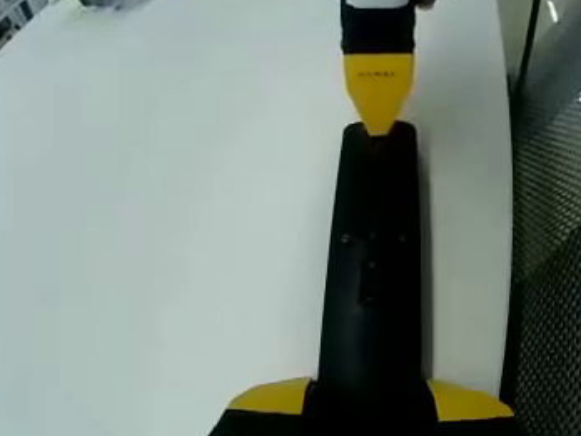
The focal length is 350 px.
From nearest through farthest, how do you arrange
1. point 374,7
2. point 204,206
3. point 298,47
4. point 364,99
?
point 374,7, point 364,99, point 204,206, point 298,47

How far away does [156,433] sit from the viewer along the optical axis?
12.9 centimetres

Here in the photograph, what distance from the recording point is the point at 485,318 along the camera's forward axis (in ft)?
0.39

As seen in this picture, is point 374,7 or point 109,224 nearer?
point 374,7

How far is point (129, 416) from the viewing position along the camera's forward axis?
13.5 centimetres

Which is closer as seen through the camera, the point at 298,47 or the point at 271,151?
the point at 271,151

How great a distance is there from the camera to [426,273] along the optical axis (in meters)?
0.14

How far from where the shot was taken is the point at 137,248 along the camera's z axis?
0.591 feet

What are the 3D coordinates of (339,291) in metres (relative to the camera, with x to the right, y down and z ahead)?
(0.017, 0.026, 0.120)

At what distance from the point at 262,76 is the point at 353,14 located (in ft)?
0.42

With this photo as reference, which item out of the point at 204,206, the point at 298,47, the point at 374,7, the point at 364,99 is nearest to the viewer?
the point at 374,7

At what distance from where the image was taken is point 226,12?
0.30 meters

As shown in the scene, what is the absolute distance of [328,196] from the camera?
168 mm

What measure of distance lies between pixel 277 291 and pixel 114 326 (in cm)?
9.1

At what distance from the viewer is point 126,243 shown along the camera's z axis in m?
0.18

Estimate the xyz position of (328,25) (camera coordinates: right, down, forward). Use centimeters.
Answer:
(2.3, -15.2, 25.1)

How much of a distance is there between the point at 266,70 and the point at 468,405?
0.23 m

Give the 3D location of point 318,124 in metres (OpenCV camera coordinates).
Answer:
(0.014, -0.052, 0.194)

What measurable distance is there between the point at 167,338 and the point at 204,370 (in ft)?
0.08

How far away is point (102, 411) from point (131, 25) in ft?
1.31

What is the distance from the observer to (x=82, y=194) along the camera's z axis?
0.21m

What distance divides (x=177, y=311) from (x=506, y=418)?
13.8cm

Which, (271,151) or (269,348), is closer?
(269,348)
